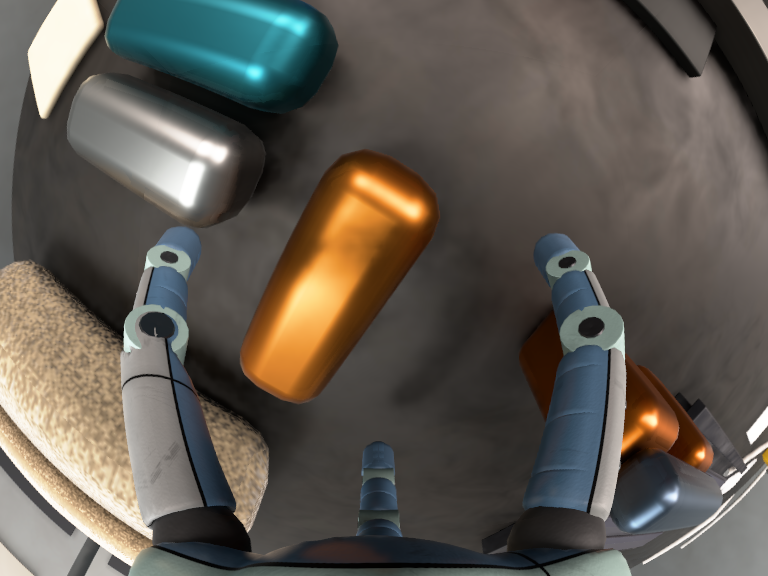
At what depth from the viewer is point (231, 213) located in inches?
5.01

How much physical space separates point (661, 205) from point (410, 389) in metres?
0.203

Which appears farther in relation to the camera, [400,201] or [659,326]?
[659,326]

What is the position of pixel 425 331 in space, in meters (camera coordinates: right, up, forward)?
(0.024, -0.025, 0.178)

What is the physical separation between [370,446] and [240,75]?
18.9 cm

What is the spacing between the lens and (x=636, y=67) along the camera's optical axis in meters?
0.104

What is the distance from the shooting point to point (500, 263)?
15.9 centimetres

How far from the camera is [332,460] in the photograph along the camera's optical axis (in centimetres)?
23.6

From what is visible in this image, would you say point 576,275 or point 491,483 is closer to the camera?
point 576,275

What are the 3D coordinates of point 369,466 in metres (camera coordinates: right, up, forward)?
(-0.008, -0.096, 0.150)

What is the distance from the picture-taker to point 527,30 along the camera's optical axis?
0.351ft

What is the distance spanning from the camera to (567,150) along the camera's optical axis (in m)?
0.131

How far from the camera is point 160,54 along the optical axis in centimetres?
8.0

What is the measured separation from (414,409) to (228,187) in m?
0.176

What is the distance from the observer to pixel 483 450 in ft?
0.726

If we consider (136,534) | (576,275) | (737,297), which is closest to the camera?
(576,275)

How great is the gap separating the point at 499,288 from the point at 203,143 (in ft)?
0.519

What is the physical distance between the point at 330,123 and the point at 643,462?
7.60 inches

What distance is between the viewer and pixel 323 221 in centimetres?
10.7

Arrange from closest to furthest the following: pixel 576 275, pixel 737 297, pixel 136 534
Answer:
pixel 576 275, pixel 136 534, pixel 737 297

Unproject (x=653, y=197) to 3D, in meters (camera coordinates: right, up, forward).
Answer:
(0.162, 0.054, 0.134)

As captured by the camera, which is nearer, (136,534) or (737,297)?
(136,534)
